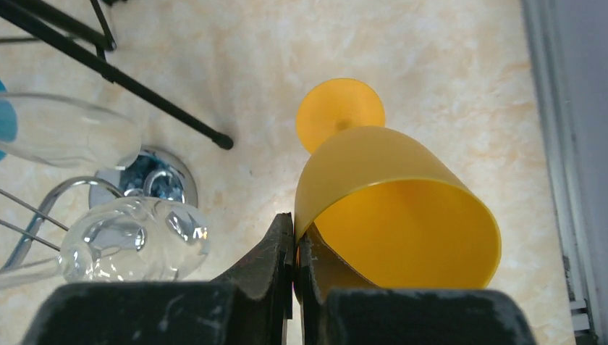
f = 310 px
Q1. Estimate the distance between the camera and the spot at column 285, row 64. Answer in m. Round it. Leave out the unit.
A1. 0.41

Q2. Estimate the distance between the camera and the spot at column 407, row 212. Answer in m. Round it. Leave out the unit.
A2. 0.17

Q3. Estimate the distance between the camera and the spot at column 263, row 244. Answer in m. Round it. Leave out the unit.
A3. 0.10

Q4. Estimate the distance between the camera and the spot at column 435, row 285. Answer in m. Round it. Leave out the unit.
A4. 0.14

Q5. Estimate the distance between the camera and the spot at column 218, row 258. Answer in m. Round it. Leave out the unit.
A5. 0.43

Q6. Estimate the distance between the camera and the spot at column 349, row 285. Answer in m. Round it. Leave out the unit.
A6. 0.07

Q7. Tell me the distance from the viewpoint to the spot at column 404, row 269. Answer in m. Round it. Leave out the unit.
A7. 0.16

